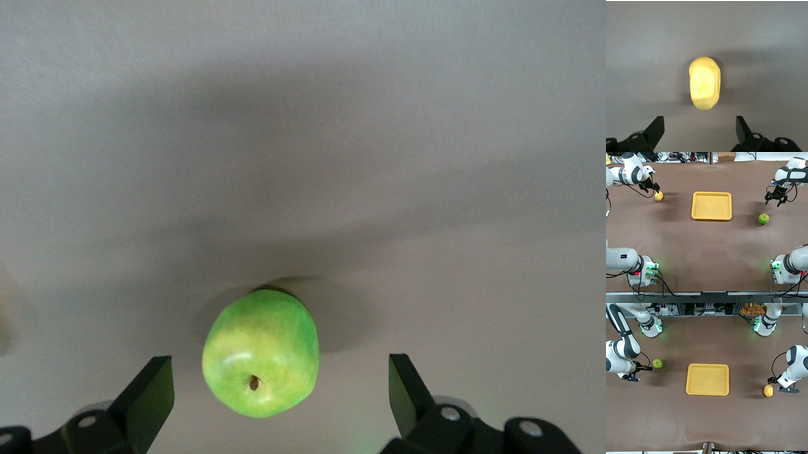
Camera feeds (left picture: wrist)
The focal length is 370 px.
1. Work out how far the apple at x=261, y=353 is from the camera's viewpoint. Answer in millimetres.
That's 227 mm.
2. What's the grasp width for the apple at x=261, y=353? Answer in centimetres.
8.2 cm or so.
